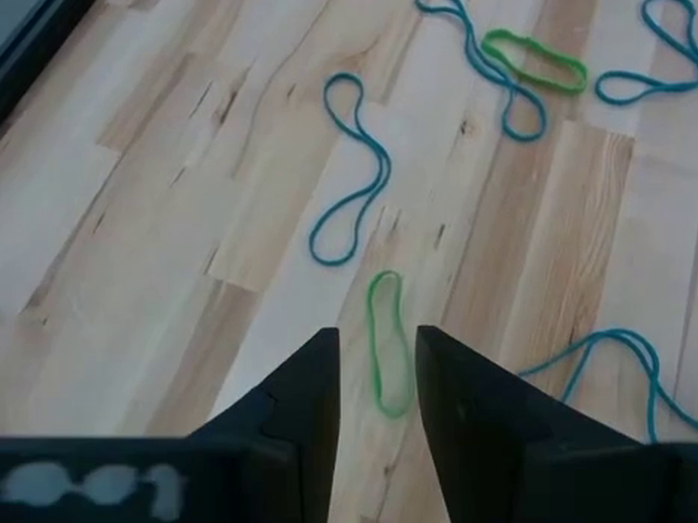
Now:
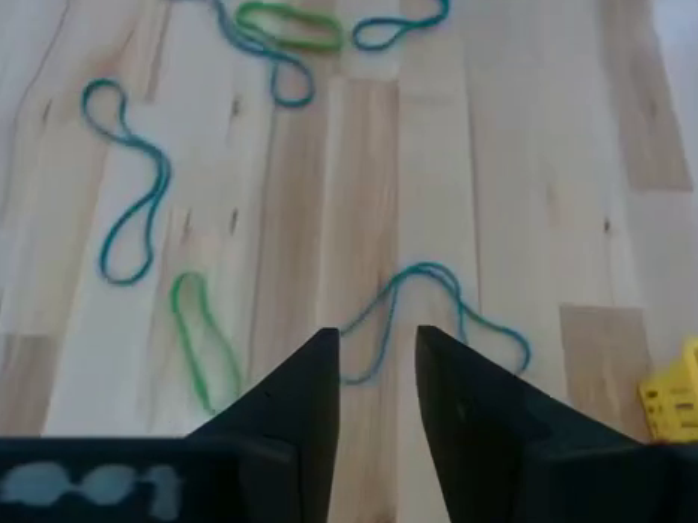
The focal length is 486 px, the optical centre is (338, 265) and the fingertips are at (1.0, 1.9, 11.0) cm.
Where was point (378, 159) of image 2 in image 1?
[598, 210]
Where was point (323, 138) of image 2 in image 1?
[544, 177]
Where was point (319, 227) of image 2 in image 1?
[522, 263]
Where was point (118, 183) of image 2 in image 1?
[341, 170]
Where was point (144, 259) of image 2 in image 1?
[349, 246]
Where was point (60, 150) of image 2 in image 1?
[296, 127]
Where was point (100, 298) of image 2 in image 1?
[303, 270]
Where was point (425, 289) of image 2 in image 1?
[617, 356]
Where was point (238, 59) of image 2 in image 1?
[475, 82]
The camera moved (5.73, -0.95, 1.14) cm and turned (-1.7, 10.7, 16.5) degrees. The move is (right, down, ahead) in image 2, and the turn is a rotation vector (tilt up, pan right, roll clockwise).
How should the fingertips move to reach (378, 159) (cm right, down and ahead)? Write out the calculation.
In image 1: (598, 210)
Lens distortion: small
Corrected for the turn = (598, 210) rotated by (1.7, -10.7, -16.5) degrees = (467, 146)
Shift in x = 467 - 378 = 89 px
Pixels from centre = 467 - 338 = 129 px
Depth = (focal length × move right - pixels from centre × move ahead) / shift = (486 × 5.73 - 129 × 1.14) / 89 = (2784.78 - 147.06) / 89 = 2637.72 / 89 = 29.6 cm
Right of the camera = (x - centre x) × depth / focal length = (378 - 338) × 29.6 / 486 = 2.4 cm
Down from the camera = (y - centre y) × depth / focal length = (159 - 265) × 29.6 / 486 = -6.5 cm
Offset = (right, down, depth) - fingertips = (2.4, -6.5, 29.6) - (1.0, 1.9, 11.0) = (1.4, -8.4, 18.6) cm
Between the fingers? no
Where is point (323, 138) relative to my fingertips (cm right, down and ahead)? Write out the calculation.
In image 1: (544, 177)
Lens distortion: small
Corrected for the turn = (544, 177) rotated by (1.7, -10.7, -16.5) degrees = (413, 127)
Shift in x = 413 - 323 = 90 px
Pixels from centre = 413 - 338 = 75 px
Depth = (focal length × move right - pixels from centre × move ahead) / shift = (486 × 5.73 - 75 × 1.14) / 90 = (2784.78 - 85.5) / 90 = 2699.28 / 90 = 30.0 cm
Right of the camera = (x - centre x) × depth / focal length = (323 - 338) × 30.0 / 486 = -0.9 cm
Down from the camera = (y - centre y) × depth / focal length = (138 - 265) × 30.0 / 486 = -7.8 cm
Offset = (right, down, depth) - fingertips = (-0.9, -7.8, 30.0) - (1.0, 1.9, 11.0) = (-1.9, -9.7, 19.0) cm
Between the fingers? no
